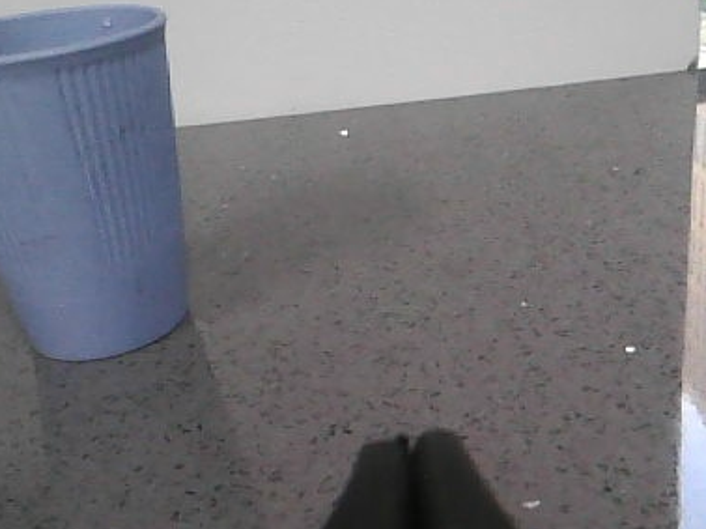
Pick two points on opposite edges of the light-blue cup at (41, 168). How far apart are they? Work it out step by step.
Real span: about 12.5 cm
Edge pixels: (28, 14), (58, 358)
Apparent span = sqrt((58 - 28)^2 + (358 - 14)^2) = 345 px
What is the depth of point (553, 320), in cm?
31.4
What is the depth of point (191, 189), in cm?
46.3
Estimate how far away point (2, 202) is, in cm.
28.7
